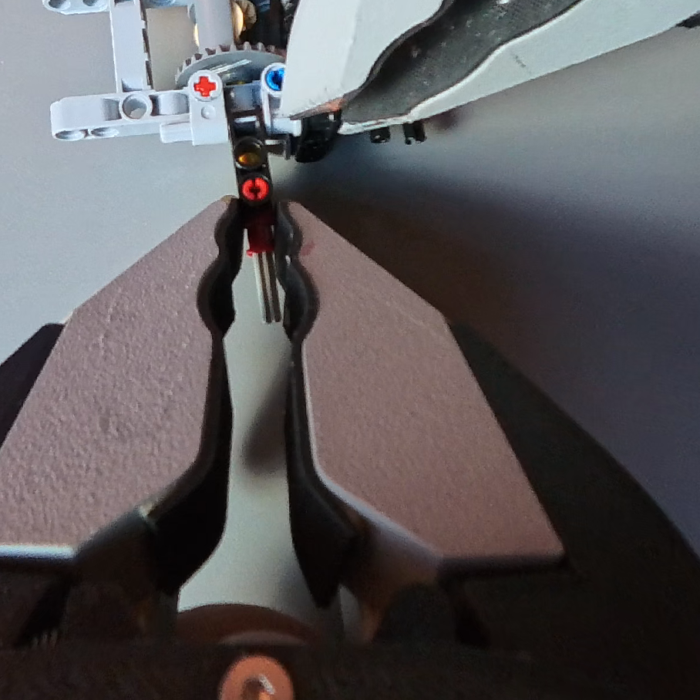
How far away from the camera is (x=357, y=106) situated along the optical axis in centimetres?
12.8

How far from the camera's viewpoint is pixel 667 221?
160mm

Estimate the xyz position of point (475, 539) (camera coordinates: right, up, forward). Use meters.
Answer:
(0.012, -0.019, 0.072)

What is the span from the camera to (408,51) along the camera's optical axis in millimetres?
117

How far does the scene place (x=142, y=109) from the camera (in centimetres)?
13.3

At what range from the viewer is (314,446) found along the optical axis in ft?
0.257

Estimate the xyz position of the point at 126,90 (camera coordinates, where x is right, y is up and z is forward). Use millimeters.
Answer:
(-52, 60, 129)

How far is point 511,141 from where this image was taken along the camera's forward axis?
0.518 ft

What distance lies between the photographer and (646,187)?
6.32 inches

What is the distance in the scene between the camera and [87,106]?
126 millimetres

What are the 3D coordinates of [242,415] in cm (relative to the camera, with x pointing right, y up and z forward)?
(-2.7, -1.4, 14.6)

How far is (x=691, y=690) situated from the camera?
0.208 feet
